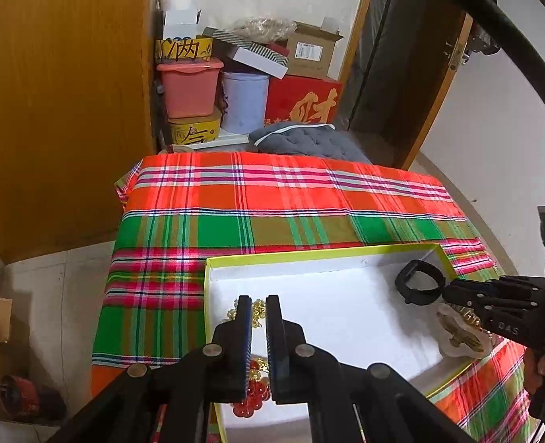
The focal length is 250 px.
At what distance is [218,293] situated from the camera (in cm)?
19.7

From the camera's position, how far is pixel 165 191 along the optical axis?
27.7 cm

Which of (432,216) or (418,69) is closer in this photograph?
(432,216)

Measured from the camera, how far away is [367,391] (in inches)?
2.13

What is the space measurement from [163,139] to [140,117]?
24.5 cm

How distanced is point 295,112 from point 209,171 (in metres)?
0.907

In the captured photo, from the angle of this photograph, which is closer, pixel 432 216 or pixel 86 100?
pixel 432 216

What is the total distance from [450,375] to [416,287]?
0.115m

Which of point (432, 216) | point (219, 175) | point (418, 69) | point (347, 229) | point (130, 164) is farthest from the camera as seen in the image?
point (418, 69)

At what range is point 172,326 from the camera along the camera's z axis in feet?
0.565

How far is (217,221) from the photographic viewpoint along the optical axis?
0.259 m

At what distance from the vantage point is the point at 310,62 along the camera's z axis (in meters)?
0.911

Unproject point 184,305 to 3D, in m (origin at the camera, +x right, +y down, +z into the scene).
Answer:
(-0.074, 0.070, 0.188)

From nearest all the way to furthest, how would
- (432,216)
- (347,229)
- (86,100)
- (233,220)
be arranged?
(233,220) < (347,229) < (432,216) < (86,100)

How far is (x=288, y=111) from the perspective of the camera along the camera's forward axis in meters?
1.058

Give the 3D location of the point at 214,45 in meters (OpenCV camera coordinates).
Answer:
(-0.198, -0.637, 0.692)

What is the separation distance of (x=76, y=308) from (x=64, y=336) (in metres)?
0.107

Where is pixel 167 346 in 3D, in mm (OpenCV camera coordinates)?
(-81, 96, 160)

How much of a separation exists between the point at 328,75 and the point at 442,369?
51.78 inches

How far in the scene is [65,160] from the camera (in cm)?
46.1

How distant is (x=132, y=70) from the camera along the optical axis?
404mm

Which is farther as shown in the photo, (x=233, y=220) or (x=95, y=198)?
(x=95, y=198)

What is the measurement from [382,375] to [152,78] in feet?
2.578
